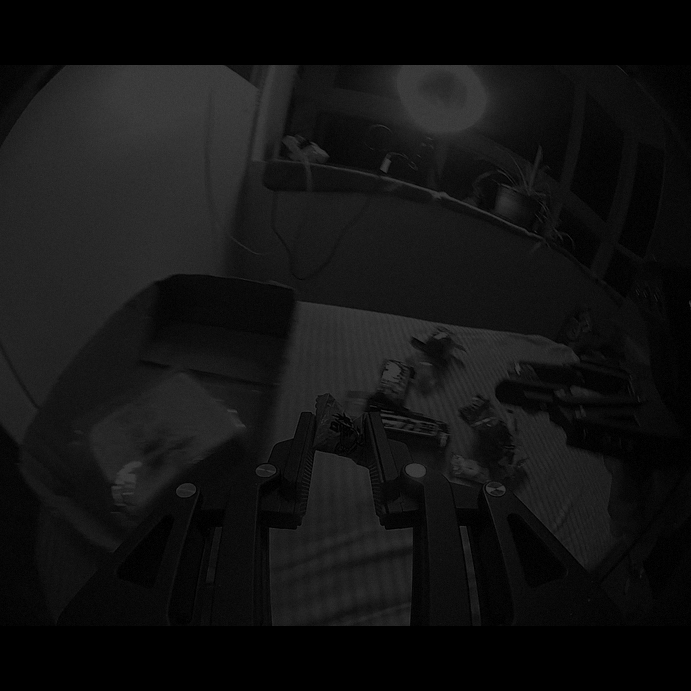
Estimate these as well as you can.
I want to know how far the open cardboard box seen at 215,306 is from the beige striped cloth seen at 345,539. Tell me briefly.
26.6 cm or so.
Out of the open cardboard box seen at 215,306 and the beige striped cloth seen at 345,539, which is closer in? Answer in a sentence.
The beige striped cloth is in front.
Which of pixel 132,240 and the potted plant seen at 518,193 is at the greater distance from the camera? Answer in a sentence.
The potted plant seen at 518,193, it's more distant.
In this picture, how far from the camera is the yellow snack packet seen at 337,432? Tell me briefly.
Somewhere near 11.0 cm.
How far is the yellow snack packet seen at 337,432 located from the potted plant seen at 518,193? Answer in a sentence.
My estimate is 85.9 cm.
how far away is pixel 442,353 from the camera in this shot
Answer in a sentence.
Pixel 442,353 sits about 30.5 cm away.
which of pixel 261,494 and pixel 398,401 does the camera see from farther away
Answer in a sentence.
Pixel 398,401 is further away.
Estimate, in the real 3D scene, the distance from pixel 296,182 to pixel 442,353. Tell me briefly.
About 51.0 cm apart.
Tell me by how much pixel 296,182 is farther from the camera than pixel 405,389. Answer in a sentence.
It's 28.1 cm farther away.
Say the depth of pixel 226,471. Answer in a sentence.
It's roughly 16.3 cm from the lens.
